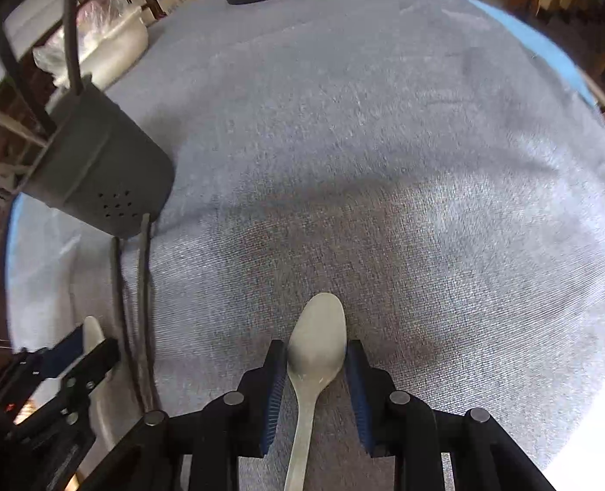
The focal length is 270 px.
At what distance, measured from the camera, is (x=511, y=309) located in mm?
106

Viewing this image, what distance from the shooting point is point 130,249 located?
15.9 cm

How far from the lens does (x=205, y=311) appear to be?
13.5 centimetres

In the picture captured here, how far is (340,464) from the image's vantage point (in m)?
0.099

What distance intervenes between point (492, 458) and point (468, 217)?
0.386 ft

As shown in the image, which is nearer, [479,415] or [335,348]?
[479,415]

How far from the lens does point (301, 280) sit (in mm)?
131

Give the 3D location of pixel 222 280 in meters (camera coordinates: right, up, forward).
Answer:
(-0.043, -0.018, 0.138)

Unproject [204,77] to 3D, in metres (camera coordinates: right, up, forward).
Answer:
(-0.093, 0.163, 0.207)

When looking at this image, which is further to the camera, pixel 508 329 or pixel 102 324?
pixel 102 324

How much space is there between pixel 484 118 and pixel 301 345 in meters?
0.191

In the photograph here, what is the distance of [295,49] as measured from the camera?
0.643ft

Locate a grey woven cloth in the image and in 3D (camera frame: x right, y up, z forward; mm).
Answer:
(396,187), at (50, 32, 137)

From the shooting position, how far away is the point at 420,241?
0.125 metres

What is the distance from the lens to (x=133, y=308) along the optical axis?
0.144 metres

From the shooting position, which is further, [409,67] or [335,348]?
[409,67]

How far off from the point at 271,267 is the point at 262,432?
0.282ft

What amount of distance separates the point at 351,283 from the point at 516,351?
0.099 metres
